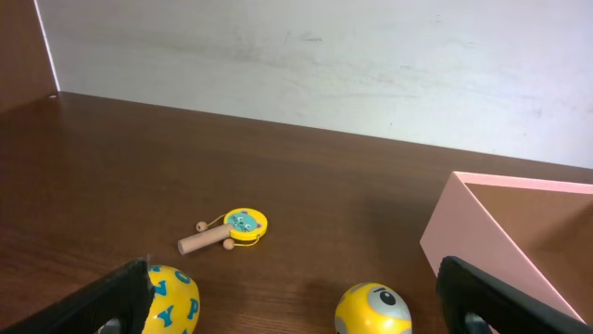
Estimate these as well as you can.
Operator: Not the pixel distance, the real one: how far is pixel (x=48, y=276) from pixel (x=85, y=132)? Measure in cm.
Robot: 30.8 cm
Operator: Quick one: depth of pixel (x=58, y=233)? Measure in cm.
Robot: 31.1 cm
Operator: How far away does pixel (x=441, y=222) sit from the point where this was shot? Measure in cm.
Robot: 32.5 cm
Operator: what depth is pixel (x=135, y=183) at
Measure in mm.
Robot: 398 mm
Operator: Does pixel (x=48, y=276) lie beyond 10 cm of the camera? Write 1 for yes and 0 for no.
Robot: 1
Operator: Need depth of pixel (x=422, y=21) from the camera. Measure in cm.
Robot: 51.1 cm
